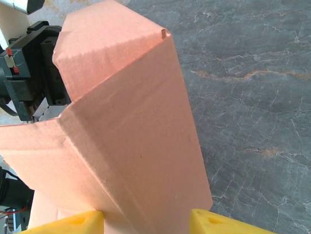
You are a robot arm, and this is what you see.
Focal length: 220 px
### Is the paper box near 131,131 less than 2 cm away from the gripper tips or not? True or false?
False

